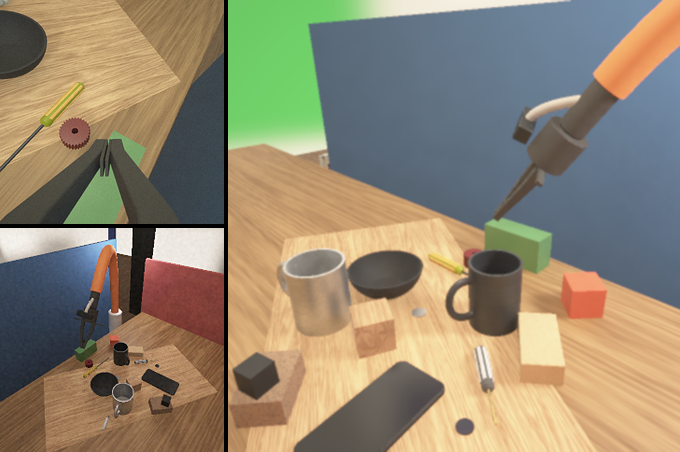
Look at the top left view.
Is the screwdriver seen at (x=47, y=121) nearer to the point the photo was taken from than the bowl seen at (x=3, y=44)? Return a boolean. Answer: true
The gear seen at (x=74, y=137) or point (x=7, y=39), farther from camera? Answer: point (x=7, y=39)
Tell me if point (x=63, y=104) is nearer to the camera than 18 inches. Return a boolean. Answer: true
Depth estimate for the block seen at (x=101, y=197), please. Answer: 14.2 centimeters
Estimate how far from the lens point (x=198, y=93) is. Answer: 111.4 centimeters
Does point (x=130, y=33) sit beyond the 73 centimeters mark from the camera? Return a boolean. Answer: false
